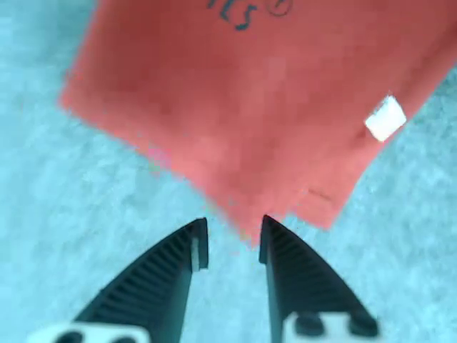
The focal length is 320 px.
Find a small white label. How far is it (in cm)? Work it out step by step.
Pixel: (385, 118)
Endpoints: (375, 108), (396, 129)
Size in the image = √((396 − 375)² + (129 − 108)²) = 30 px
Actual size ≈ 1.6 cm
Depth = focal length × actual size / size in the image = 320 × 1.6 / 30 = 17.1 cm
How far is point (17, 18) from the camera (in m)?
0.15
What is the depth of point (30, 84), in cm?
16.9
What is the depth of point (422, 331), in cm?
22.8
